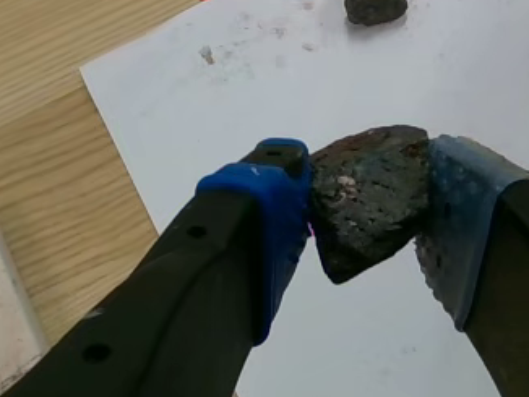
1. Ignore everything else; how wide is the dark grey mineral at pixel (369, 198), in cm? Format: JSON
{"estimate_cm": 2.4}
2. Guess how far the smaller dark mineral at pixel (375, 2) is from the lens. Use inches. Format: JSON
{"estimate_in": 10.1}
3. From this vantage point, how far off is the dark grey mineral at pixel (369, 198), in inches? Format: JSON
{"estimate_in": 5.3}
